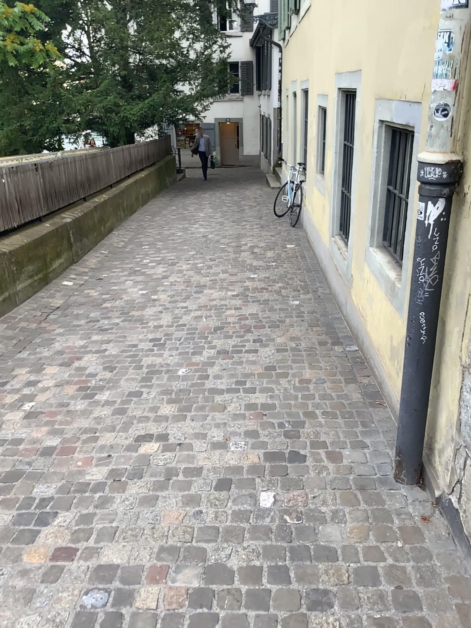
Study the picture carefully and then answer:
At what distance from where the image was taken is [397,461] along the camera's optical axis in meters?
2.35

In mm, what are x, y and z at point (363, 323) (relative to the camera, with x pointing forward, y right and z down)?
(3545, 871, 113)

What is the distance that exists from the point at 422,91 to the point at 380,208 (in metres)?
1.11

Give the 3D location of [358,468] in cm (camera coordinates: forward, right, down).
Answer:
(239, 57, 74)

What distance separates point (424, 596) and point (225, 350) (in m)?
2.27

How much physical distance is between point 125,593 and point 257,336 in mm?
2421

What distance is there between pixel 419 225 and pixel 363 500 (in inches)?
45.4

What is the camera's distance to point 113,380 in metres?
3.43

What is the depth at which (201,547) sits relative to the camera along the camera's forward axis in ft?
6.57

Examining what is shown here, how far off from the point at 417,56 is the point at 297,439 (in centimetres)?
192

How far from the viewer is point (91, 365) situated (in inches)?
145

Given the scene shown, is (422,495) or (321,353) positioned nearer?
(422,495)

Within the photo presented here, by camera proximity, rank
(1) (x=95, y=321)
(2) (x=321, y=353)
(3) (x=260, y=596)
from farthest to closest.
1. (1) (x=95, y=321)
2. (2) (x=321, y=353)
3. (3) (x=260, y=596)

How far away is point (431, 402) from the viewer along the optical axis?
7.15 feet

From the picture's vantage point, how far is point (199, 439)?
272 cm

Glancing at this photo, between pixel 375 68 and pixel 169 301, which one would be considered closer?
pixel 375 68

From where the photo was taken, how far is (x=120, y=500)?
2.29 m

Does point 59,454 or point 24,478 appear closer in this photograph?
point 24,478

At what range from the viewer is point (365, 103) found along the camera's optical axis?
3.45 metres

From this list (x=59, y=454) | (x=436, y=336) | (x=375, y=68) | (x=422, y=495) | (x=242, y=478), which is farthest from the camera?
(x=375, y=68)

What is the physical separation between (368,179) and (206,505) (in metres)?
2.39

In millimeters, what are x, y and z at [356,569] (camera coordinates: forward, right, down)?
(1863, 432, 933)

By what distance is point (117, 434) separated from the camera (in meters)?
2.80
